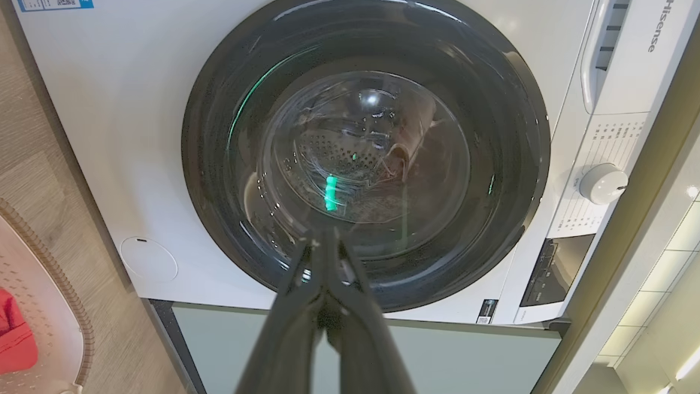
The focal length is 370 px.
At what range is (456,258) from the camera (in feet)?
1.83

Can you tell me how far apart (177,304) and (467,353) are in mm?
596

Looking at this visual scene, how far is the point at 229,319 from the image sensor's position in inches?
29.59

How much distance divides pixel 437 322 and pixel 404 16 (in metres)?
0.54

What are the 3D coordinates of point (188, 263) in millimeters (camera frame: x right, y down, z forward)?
(-288, 119, 646)

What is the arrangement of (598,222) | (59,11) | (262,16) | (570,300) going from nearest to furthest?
1. (262,16)
2. (59,11)
3. (598,222)
4. (570,300)

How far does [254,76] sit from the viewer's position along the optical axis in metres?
0.43

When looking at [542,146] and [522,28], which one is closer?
[522,28]

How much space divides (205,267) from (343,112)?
0.38 meters

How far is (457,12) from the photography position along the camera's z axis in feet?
1.20

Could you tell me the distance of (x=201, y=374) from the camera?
89.6 cm

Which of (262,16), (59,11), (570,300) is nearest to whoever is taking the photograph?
(262,16)

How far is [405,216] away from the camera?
22.06 inches

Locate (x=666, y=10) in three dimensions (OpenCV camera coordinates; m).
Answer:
(0.348, -0.206, 0.400)

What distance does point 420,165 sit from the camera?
517 mm

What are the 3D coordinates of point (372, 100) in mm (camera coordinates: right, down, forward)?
(28, -123, 468)

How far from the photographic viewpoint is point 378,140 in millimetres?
505

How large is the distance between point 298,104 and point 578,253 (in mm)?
485

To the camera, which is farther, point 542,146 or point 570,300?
point 570,300

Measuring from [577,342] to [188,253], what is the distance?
72.8cm

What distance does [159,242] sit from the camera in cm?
62.6

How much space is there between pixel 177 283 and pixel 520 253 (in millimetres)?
604
